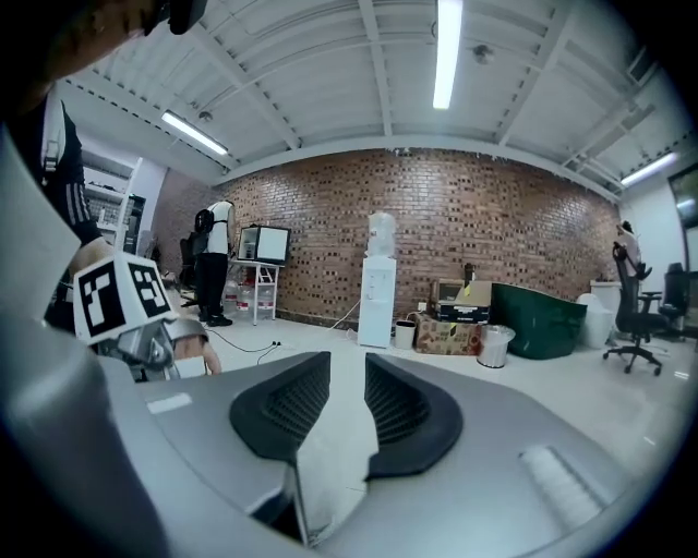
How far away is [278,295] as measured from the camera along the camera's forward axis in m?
2.212

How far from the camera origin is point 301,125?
6.272 ft

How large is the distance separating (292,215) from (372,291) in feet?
5.172

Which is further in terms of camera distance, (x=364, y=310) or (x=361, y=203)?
(x=361, y=203)

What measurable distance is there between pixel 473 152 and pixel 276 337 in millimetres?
3311

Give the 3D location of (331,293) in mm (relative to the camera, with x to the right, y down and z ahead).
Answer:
(-220, 237, 2016)

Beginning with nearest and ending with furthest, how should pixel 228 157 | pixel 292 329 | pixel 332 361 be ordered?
pixel 332 361, pixel 292 329, pixel 228 157

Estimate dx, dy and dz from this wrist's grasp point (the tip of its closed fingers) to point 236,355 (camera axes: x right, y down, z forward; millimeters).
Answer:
(-834, 556, 910)

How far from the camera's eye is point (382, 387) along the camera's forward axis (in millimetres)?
88

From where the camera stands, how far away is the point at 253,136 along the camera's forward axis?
1.958 m

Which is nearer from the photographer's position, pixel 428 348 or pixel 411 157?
pixel 428 348

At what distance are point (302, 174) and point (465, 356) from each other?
9.727ft

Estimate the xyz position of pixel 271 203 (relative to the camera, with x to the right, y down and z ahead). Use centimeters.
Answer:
(-120.1, -110.4, 229.3)

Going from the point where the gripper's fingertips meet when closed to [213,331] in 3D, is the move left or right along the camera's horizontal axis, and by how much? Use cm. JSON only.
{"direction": "left", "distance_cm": 134.7}

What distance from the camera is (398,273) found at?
5.941 feet

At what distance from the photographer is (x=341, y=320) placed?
1950mm

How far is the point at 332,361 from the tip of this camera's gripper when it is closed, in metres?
1.225

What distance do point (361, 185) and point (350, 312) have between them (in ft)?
5.197

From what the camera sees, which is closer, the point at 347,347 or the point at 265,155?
the point at 347,347

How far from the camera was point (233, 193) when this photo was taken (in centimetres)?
255.2

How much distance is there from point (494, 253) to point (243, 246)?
3.162 metres

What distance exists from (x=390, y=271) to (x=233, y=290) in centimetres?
223.3

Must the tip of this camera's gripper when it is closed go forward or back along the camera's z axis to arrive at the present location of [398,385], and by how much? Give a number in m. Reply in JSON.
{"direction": "back", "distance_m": 0.031}

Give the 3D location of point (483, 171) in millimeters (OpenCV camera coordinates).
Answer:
(1739, -1329, 1557)

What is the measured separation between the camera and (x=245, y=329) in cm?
157.8

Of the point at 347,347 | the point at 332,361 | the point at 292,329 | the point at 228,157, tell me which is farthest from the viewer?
the point at 228,157

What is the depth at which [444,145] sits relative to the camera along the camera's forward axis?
66.28 inches
